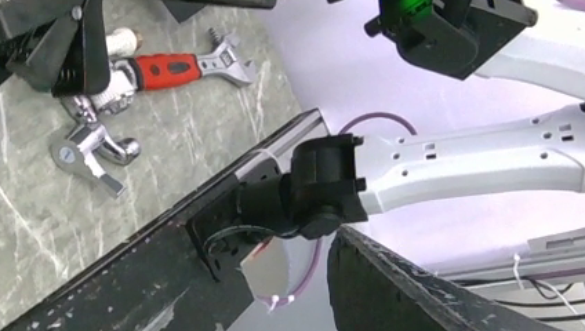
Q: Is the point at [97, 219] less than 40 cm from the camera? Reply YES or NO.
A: NO
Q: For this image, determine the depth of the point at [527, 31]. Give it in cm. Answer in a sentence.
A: Seen from the camera, the point at [527, 31] lies at a depth of 39.7 cm.
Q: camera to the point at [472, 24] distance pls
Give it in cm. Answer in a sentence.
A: From the viewpoint of this photo, the point at [472, 24] is 36.5 cm away.
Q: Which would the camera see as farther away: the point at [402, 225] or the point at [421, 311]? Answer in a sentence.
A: Seen from the camera, of the point at [402, 225] and the point at [421, 311] the further one is the point at [402, 225].
